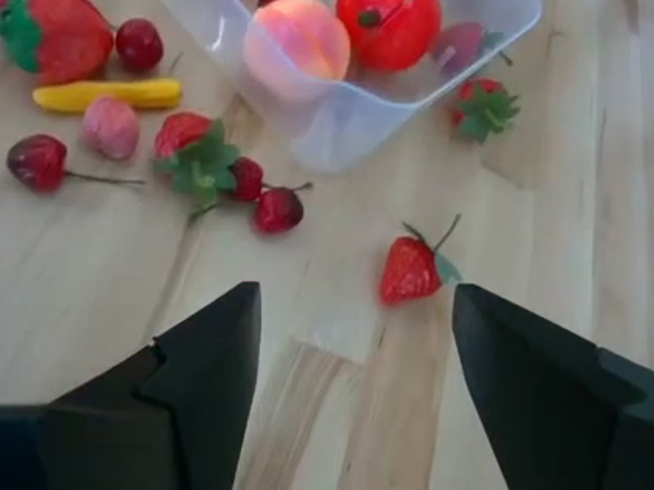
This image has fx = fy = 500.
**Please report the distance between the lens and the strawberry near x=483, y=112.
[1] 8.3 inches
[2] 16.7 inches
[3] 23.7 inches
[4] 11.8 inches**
4

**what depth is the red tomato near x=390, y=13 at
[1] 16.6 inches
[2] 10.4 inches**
2

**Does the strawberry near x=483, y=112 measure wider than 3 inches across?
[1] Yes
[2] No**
2

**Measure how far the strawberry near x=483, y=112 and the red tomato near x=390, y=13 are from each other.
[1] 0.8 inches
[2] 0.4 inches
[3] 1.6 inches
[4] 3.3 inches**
4

